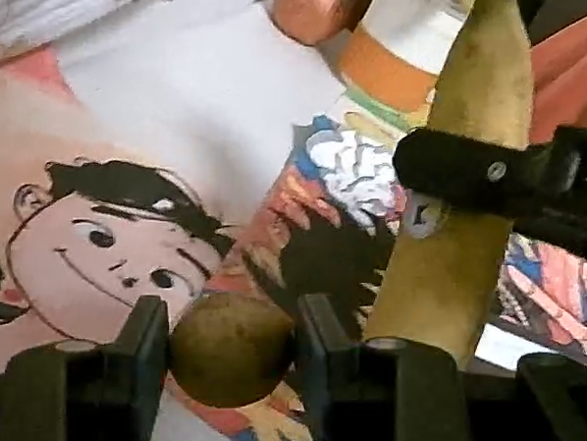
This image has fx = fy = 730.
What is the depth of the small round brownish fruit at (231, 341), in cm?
14.6
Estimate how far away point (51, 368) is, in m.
0.09
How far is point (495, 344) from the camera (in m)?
0.32
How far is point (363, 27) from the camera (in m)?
0.56
